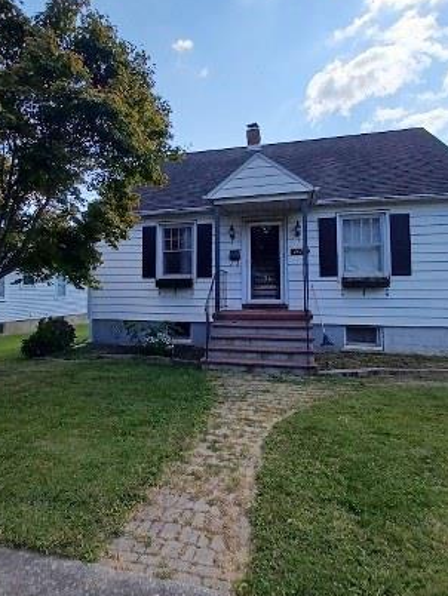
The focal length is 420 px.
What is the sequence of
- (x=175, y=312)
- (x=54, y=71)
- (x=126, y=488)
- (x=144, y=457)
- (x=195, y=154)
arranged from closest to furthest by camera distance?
1. (x=126, y=488)
2. (x=144, y=457)
3. (x=54, y=71)
4. (x=175, y=312)
5. (x=195, y=154)

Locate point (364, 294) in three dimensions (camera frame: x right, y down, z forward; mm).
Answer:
(3168, -104, 9833)

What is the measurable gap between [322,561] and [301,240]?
8.03 m

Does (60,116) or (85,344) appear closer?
(60,116)

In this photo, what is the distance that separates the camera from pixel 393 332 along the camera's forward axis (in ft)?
32.1

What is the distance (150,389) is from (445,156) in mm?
9001

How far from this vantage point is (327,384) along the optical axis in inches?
280

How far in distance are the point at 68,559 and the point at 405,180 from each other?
9835 millimetres

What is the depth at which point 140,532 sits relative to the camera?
301cm

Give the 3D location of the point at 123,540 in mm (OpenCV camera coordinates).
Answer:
(-695, 1660, 2911)

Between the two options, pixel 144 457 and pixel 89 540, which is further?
pixel 144 457

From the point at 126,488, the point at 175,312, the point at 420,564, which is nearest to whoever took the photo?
the point at 420,564

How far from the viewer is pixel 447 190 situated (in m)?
9.24

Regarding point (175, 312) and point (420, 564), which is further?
point (175, 312)

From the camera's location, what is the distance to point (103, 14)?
6.66m

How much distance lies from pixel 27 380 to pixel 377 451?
593cm

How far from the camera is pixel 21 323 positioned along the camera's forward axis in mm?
16874

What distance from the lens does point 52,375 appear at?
7673mm

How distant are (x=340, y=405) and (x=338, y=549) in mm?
3121

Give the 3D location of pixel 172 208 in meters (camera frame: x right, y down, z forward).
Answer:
(-1.34, -2.33, 10.67)

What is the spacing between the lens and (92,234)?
8092mm

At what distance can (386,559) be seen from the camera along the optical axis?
8.99 feet

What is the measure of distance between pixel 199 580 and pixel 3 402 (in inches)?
182
